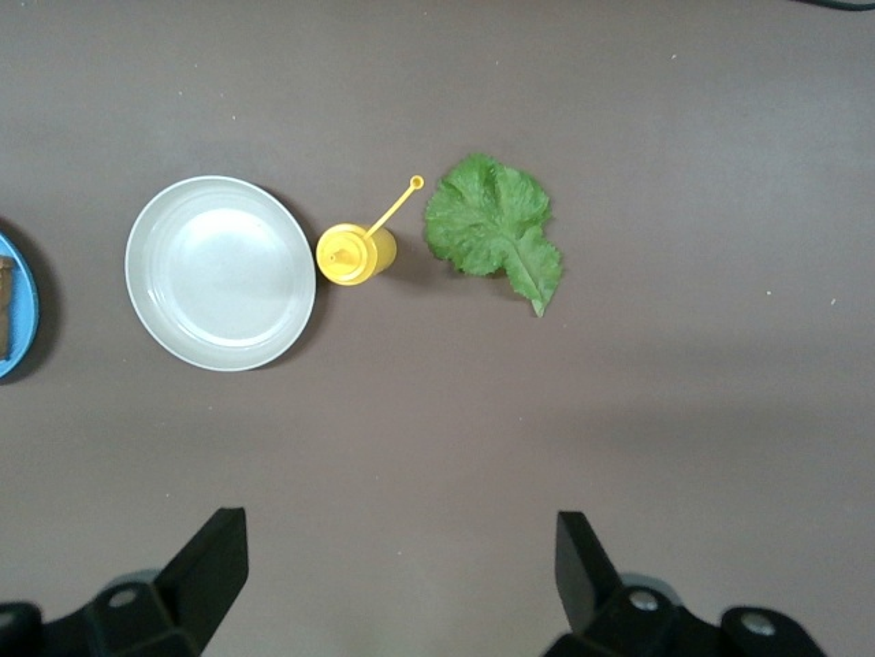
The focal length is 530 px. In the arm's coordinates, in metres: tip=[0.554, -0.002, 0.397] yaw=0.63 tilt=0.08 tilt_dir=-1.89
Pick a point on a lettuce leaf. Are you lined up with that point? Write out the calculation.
Lettuce leaf: at (487, 212)
Where the gripper would land: (450, 326)
Offset right in the image: about 0.039 m
Offset up in the image: about 0.115 m
Image right, in the arm's axes = (cos(yaw), sin(yaw)) = (cos(0.63), sin(0.63)) = (0.808, 0.589)
Image up, in the arm's axes = (-sin(yaw), cos(yaw)) = (-0.589, 0.808)
Move = offset right * image right + offset up * image up = 0.039 * (0.808, 0.589) + 0.115 * (-0.589, 0.808) = (-0.036, 0.116) m
Target = tip + move = (0.554, -0.002) + (-0.036, 0.116) = (0.518, 0.114) m
Distance to move = sqrt((-0.036)^2 + 0.116^2) = 0.121 m
Lined up (within 0.02 m)? 0.121 >= 0.02, so no
